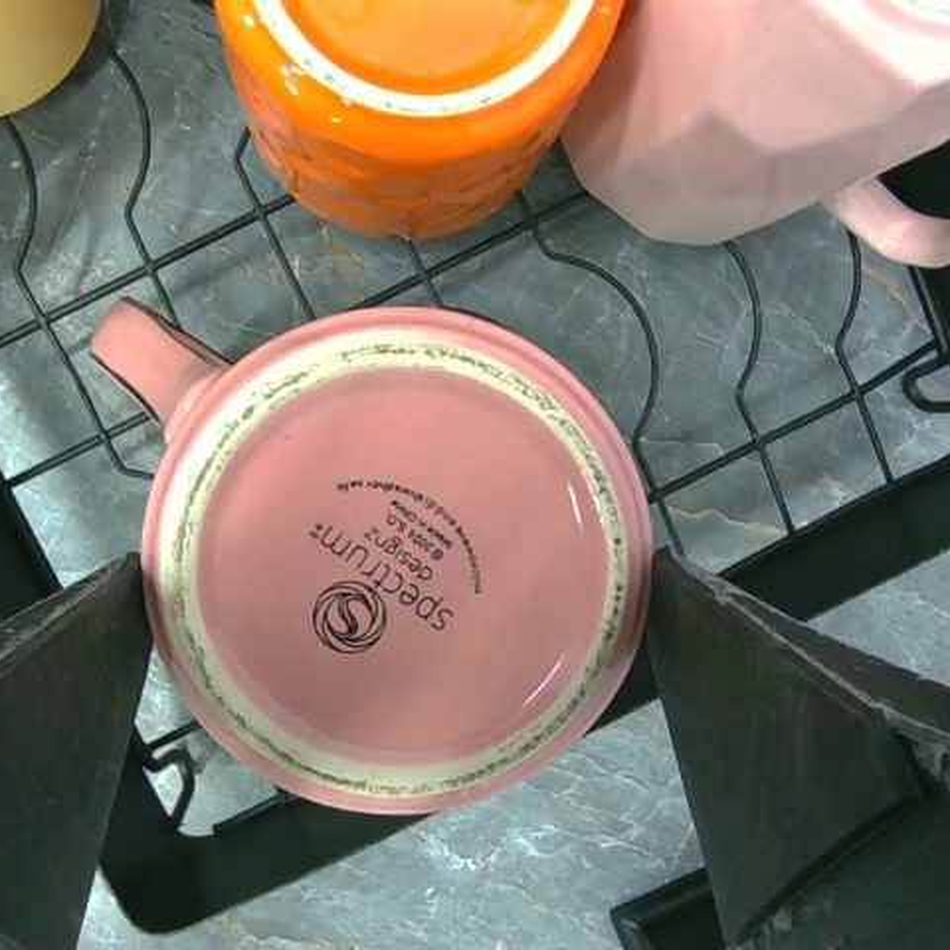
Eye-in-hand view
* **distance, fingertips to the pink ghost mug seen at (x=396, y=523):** 1.4 centimetres
